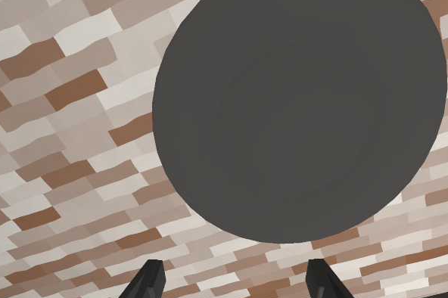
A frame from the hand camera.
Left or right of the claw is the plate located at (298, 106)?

right

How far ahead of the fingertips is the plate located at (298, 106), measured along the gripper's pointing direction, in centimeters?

13.0

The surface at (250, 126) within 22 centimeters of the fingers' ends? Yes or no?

Yes.

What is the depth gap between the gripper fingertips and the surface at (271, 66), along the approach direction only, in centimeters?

13.1

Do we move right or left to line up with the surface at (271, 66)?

right

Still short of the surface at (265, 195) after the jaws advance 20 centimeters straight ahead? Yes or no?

No.

